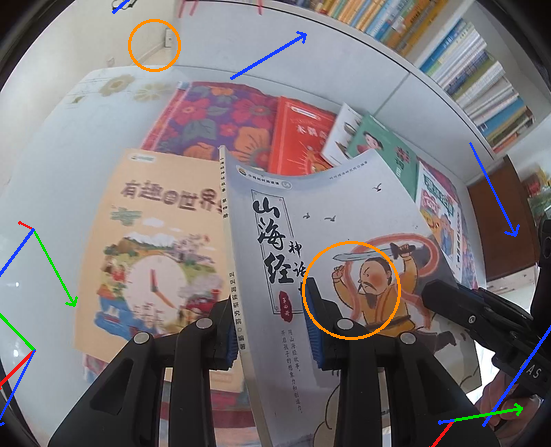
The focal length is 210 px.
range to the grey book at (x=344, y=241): 143 mm
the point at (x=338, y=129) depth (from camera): 335 mm
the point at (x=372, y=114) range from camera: 427 mm
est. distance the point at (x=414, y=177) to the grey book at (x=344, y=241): 359 mm
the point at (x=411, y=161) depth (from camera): 396 mm
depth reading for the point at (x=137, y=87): 284 mm
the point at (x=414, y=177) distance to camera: 371 mm
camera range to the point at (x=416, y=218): 148 mm
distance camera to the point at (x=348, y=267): 136 mm
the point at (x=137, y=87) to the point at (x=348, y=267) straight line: 471 mm
